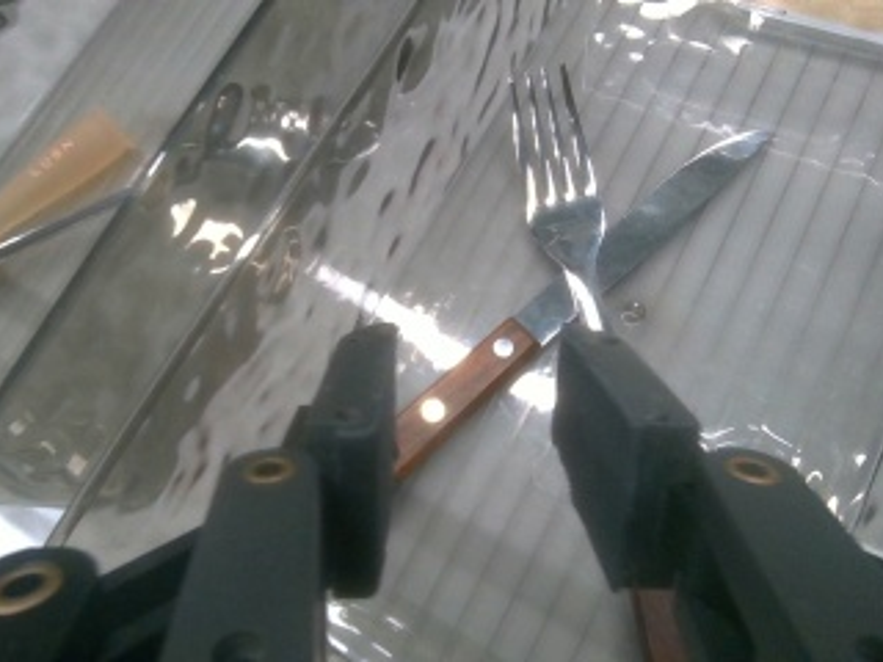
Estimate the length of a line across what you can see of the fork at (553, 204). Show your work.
Physical size ≈ 2.5 cm
Opposite edges: (525, 212), (597, 194)
Size in pixels = sqrt((597 - 525)^2 + (212 - 194)^2) = 74 px
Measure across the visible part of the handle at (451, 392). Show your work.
Physical size ≈ 1.5 cm
Opposite edges: (439, 379), (471, 413)
Size in pixels = sqrt((471 - 439)^2 + (413 - 379)^2) = 47 px
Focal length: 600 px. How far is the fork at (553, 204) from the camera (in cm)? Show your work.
Depth = focal length * physical size / size in pixels = 600 * 2.5 / 74 = 20.3 cm
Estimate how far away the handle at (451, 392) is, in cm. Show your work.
Depth = focal length * physical size / size in pixels = 600 * 1.5 / 47 = 19.1 cm
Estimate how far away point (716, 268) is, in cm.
18.9
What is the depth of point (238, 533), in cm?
6.1
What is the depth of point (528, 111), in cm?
21.7
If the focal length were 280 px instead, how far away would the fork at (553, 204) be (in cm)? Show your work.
Depth = focal length * physical size / size in pixels = 280 * 2.5 / 74 = 9.5 cm
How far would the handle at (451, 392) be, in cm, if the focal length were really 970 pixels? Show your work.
Depth = focal length * physical size / size in pixels = 970 * 1.5 / 47 = 31.0 cm
